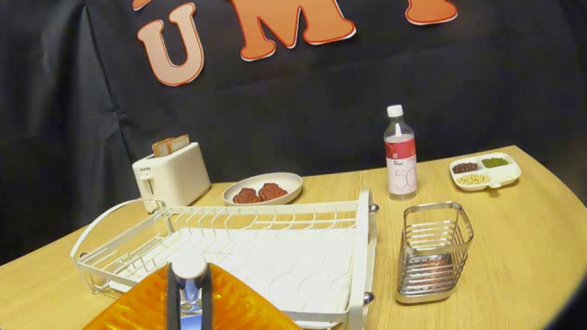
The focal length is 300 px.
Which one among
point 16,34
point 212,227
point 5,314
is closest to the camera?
point 5,314

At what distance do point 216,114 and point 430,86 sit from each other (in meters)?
0.637

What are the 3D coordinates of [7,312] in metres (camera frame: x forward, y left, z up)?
(0.257, 0.411, -0.300)

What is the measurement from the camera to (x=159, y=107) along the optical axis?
3.126 feet

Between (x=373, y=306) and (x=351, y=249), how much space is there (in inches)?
4.51

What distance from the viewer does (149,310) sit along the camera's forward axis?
0.298ft

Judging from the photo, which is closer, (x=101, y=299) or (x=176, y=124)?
(x=101, y=299)

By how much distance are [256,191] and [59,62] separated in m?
0.910

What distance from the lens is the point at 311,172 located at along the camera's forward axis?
0.865 m

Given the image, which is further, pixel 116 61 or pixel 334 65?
pixel 116 61

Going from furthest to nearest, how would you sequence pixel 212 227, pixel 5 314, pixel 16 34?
1. pixel 16 34
2. pixel 212 227
3. pixel 5 314

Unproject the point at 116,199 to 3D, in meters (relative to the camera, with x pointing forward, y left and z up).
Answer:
(0.993, 0.657, -0.164)

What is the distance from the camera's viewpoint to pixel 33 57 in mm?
698

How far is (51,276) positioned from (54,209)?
0.553m

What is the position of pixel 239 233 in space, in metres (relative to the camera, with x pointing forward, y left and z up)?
(0.500, 0.086, -0.135)

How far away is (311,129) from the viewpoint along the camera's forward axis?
0.824 metres

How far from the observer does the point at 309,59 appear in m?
0.761

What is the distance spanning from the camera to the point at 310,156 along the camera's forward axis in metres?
0.850

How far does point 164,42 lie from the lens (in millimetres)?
861

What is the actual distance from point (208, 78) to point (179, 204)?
1.537 feet

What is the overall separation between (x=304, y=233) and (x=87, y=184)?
2.902 ft

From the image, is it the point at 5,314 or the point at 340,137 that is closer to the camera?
the point at 5,314

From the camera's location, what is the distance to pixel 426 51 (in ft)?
2.184
